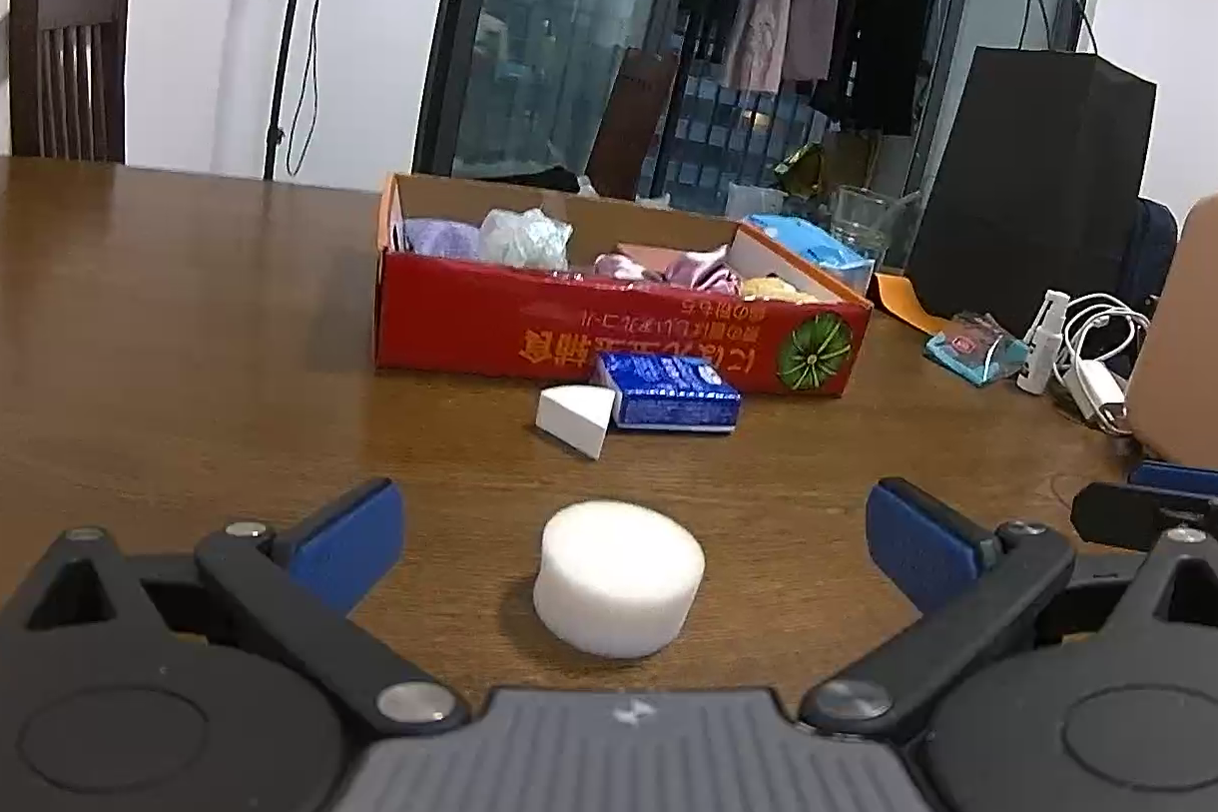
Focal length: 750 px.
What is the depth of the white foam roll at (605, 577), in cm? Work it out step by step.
Actual size ≈ 5.4 cm
Endpoints: (541, 561), (693, 599)
Apparent size = √((693 − 541)² + (599 − 561)²) = 157 px
Depth = focal length × actual size ÷ apparent size = 750 × 5.4 ÷ 157 = 25.8 cm
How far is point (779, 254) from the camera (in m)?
0.620
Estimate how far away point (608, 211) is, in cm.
65.0
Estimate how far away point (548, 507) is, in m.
0.325
